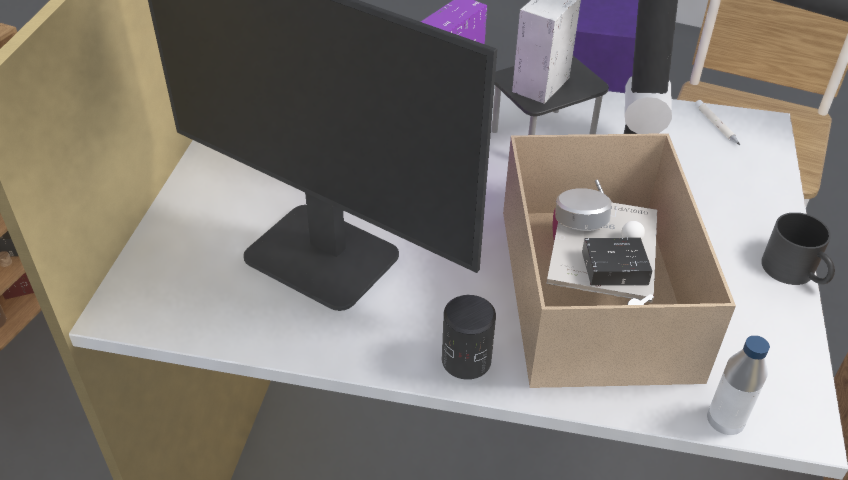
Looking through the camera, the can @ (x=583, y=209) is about one hundred thirty-five centimetres away.
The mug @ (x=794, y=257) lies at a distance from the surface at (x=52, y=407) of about one hundred ninety-two centimetres.
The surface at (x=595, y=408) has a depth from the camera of one hundred twenty-seven centimetres.
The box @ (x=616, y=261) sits one hundred twenty-eight centimetres from the camera.
